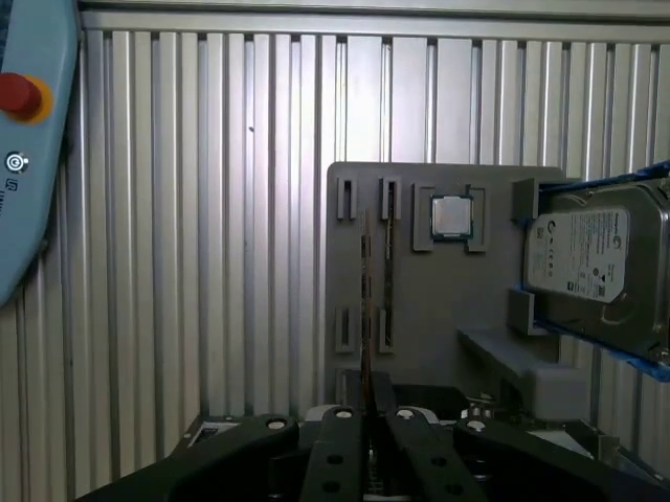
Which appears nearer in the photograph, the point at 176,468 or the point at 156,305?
the point at 176,468

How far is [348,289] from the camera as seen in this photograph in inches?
13.97

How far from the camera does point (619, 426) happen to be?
37.9 centimetres

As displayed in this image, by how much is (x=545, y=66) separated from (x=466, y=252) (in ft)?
0.586

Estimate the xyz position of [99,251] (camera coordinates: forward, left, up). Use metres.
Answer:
(0.356, 0.205, 0.004)

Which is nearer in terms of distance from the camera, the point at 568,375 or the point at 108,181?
the point at 568,375

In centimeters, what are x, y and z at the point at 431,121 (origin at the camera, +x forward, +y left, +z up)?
(35.8, -8.3, 11.6)

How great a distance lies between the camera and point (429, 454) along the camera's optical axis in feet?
0.293

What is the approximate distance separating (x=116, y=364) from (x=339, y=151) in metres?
0.273

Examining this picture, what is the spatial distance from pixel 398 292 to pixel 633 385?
23.9 cm

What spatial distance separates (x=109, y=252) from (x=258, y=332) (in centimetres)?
14.7

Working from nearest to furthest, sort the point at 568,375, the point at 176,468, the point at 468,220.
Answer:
1. the point at 176,468
2. the point at 568,375
3. the point at 468,220

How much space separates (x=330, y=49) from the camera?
353 mm

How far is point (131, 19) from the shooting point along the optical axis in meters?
0.345

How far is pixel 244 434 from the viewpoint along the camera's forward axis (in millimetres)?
99

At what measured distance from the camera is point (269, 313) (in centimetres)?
36.3

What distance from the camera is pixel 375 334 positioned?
35.2cm
